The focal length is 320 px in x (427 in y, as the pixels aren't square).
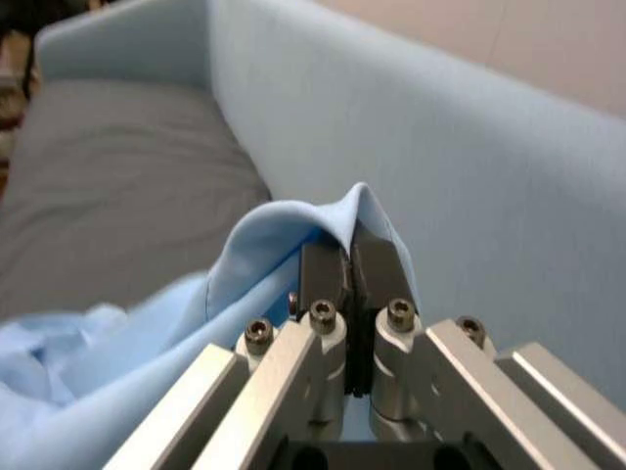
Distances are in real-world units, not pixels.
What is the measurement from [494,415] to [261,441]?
0.144 ft

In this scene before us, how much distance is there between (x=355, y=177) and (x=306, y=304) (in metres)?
0.535

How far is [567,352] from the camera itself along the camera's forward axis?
33.5cm

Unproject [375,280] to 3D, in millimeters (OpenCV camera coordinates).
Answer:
(21, 11, 102)

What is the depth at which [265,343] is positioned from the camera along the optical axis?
0.285 ft

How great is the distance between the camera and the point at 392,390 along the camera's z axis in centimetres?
9.0

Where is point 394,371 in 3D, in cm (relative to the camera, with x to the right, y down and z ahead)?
(2.4, 2.8, 8.8)

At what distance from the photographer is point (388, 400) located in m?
0.092

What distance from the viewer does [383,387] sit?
0.299ft

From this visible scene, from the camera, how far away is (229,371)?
0.074 metres

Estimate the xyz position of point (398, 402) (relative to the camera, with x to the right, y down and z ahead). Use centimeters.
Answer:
(2.6, 3.6, 9.1)

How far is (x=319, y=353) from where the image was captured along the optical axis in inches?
3.26

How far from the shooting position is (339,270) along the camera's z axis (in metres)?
0.109

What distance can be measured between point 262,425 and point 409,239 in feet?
1.572

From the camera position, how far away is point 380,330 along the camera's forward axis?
0.289 ft
